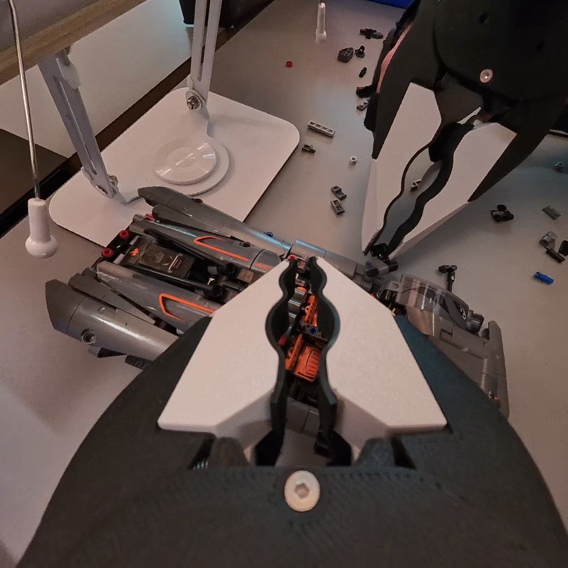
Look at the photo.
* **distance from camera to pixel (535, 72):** 13.5 centimeters
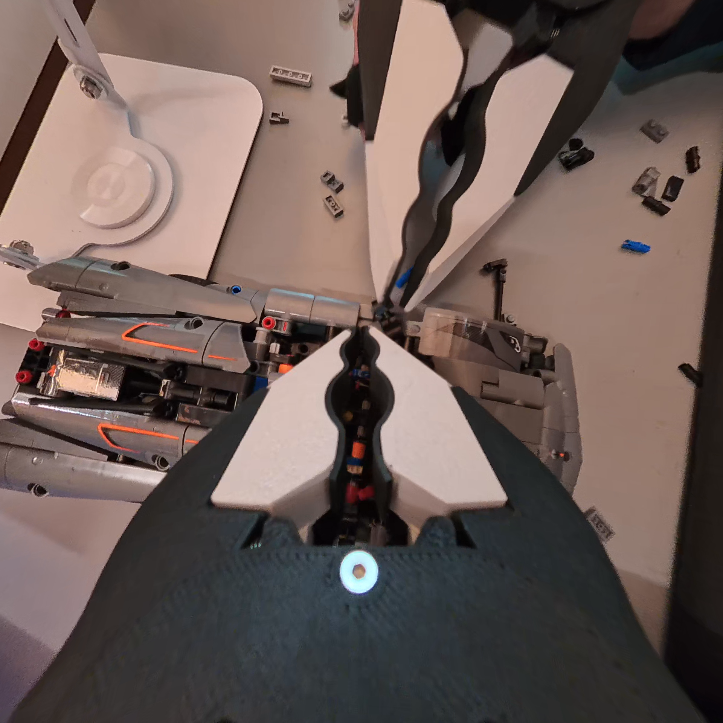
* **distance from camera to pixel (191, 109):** 23.2 centimeters
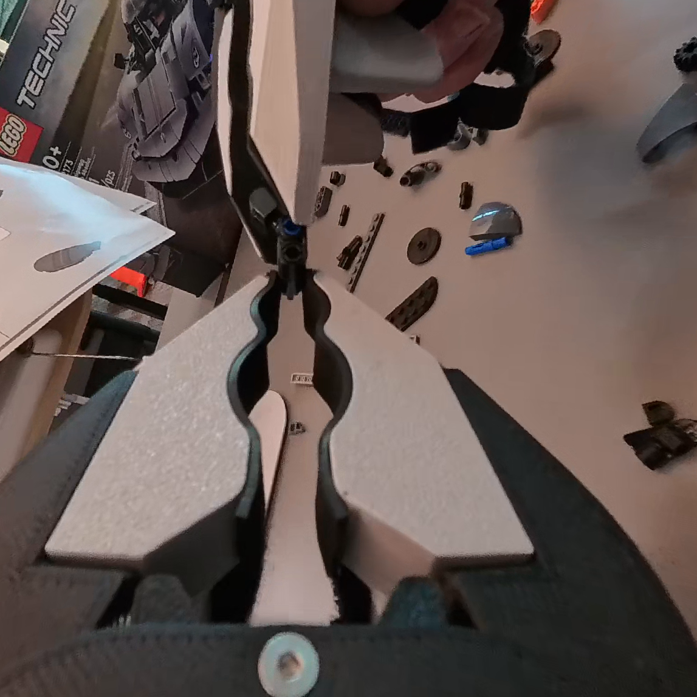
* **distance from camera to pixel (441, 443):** 8.2 centimeters
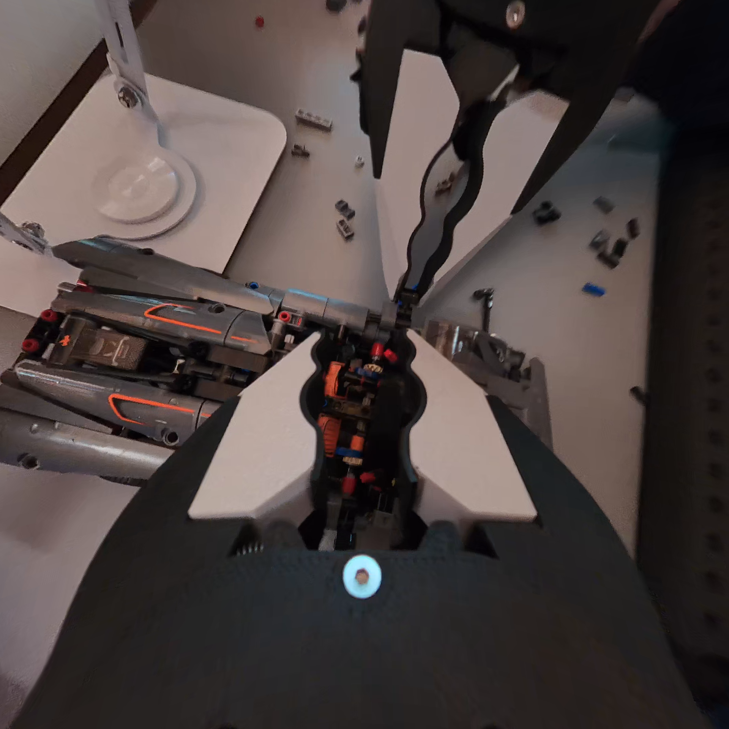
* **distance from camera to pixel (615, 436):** 21.7 centimeters
